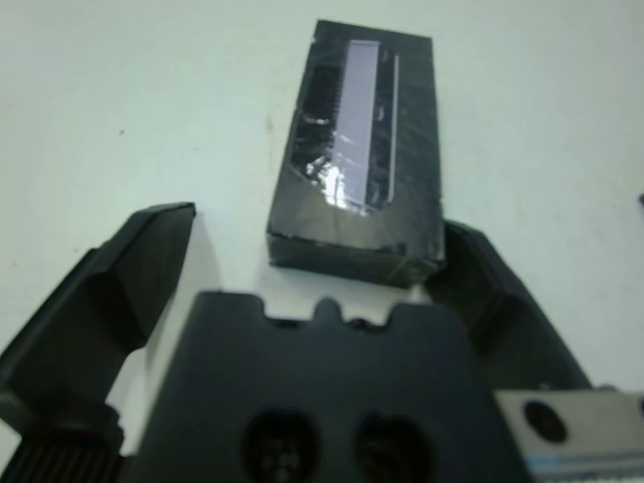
the point at <111, 184> camera range: 12.3 centimetres
distance from camera to the point at <327, 28>: 13.9 centimetres
farther object (the point at <634, 376> | the point at <488, 95>): the point at <488, 95>
the point at <339, 32> range from camera: 13.8 centimetres
the point at <165, 197> depth value: 12.2 centimetres
the point at <518, 179> camera range: 13.5 centimetres
